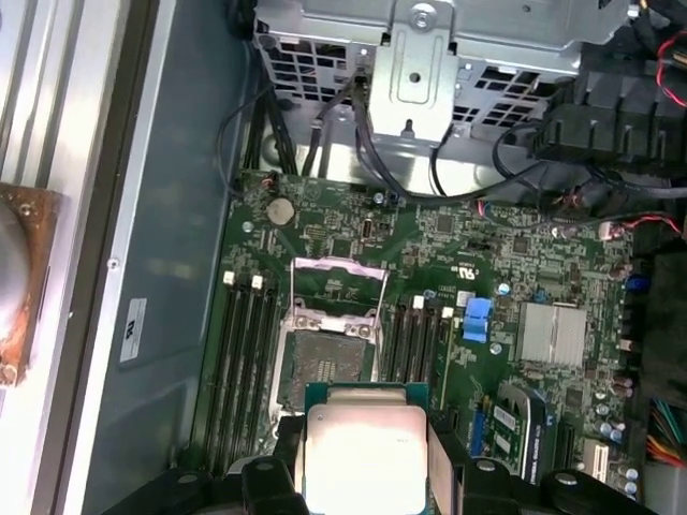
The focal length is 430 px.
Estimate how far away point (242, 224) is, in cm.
32.1
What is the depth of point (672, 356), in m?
0.262
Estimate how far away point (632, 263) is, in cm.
31.1
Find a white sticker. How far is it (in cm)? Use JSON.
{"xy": [136, 306], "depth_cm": 20.3}
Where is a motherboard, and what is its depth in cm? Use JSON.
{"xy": [347, 283], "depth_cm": 31.6}
